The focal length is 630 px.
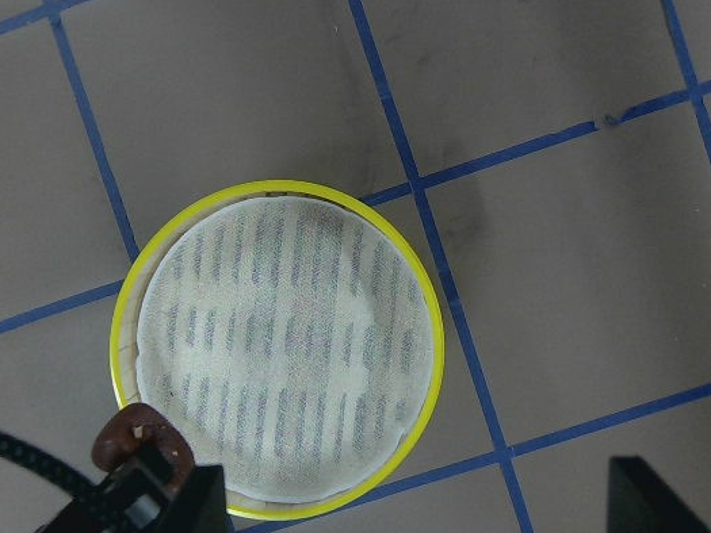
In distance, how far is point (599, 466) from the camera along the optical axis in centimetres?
53.2

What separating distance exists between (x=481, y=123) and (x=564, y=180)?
83 millimetres

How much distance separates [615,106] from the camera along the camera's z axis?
0.504 m

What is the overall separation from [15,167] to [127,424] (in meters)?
0.309

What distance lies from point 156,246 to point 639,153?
38.5cm

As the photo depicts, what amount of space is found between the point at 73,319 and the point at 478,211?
0.358 m

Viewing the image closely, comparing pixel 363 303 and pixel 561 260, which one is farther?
pixel 561 260

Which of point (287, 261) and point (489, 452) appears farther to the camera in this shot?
point (489, 452)

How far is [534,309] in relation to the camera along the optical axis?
1.717ft

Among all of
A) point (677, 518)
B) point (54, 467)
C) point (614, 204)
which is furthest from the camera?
point (614, 204)

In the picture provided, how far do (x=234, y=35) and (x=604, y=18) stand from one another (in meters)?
0.305

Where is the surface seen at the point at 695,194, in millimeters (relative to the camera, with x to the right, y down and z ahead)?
(280, -60, 507)

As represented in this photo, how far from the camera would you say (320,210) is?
434 mm

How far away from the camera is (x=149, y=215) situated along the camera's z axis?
1.756ft

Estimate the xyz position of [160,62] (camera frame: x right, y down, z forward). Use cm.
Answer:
(-16.4, -17.1, 52.3)

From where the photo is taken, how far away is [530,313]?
524 millimetres

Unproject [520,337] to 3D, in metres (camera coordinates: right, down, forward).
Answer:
(0.139, 0.060, 0.526)

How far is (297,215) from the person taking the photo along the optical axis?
438mm

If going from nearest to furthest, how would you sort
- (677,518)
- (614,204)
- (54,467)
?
(677,518) → (54,467) → (614,204)

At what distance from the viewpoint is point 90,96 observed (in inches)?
20.81

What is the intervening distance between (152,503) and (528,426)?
0.341 m

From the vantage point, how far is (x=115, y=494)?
0.282 metres
